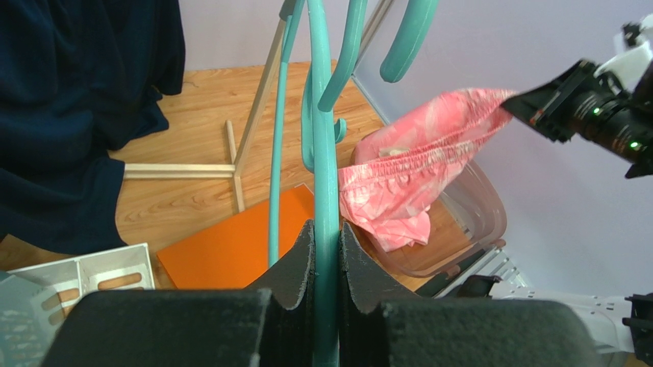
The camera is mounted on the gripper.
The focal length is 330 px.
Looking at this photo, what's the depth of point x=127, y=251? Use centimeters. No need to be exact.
~47cm
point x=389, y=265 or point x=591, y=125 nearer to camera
Point x=591, y=125
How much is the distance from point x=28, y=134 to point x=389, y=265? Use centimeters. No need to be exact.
~61cm
